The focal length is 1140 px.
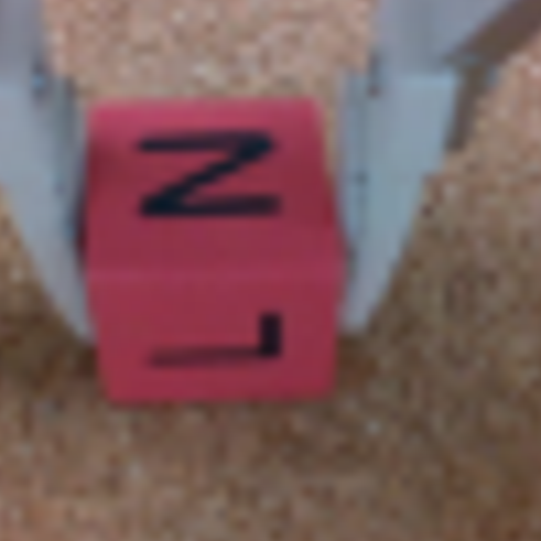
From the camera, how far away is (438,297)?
0.601ft

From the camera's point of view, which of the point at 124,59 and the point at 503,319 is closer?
the point at 503,319

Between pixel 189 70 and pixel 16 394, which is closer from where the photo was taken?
pixel 16 394

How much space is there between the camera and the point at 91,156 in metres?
0.168

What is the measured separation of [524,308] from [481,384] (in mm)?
16

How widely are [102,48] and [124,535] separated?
102mm

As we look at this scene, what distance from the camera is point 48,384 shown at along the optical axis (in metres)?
0.173

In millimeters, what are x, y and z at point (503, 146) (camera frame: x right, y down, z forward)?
(41, -22, 204)

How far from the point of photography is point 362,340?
0.178 metres

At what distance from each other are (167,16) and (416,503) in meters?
0.113

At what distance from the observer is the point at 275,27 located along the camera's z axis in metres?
0.223

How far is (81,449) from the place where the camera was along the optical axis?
0.166 meters

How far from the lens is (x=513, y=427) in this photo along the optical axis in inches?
6.64

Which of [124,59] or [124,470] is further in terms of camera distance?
[124,59]

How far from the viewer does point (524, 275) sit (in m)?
0.186

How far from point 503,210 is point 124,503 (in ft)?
0.267

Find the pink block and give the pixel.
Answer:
(210, 265)

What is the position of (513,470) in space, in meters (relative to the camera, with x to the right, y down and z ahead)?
(0.035, 0.029, 0.164)
